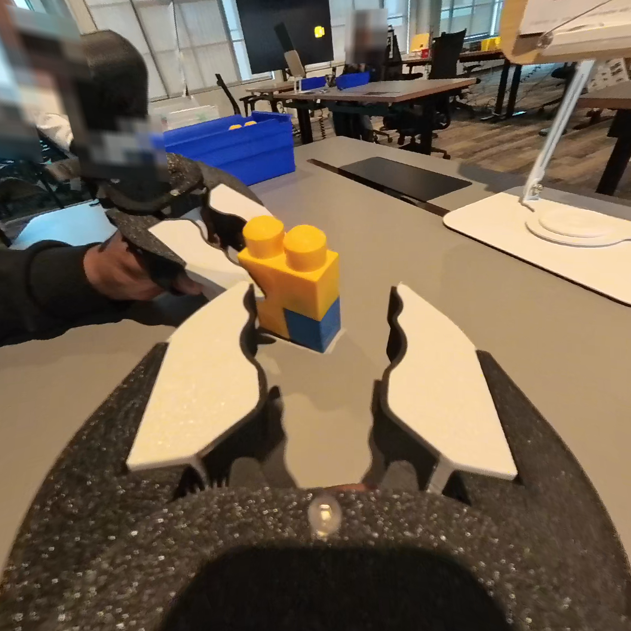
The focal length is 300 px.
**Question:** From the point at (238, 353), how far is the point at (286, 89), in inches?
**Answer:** 194.1 in

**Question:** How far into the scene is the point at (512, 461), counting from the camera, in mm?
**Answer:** 61 mm

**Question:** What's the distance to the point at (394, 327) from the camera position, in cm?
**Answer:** 9.9 cm

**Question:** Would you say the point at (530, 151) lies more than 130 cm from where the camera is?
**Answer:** yep

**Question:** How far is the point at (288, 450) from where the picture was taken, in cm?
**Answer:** 18.4 cm

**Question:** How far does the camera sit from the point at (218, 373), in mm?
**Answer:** 80 mm

